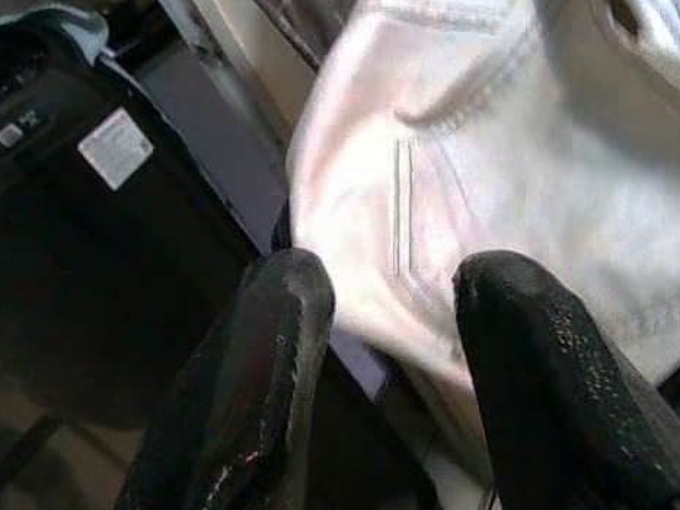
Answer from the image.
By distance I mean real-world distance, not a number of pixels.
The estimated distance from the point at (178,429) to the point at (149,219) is 0.418 m.
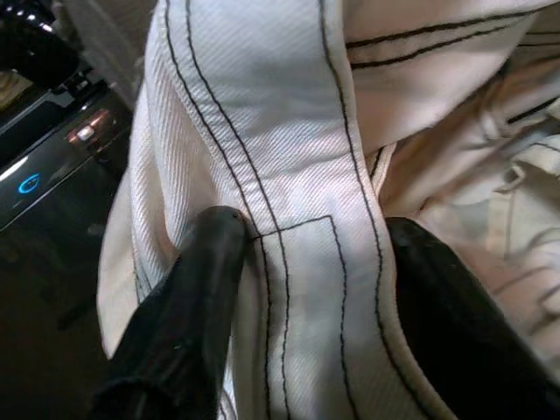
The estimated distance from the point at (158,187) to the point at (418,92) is 0.071 m.
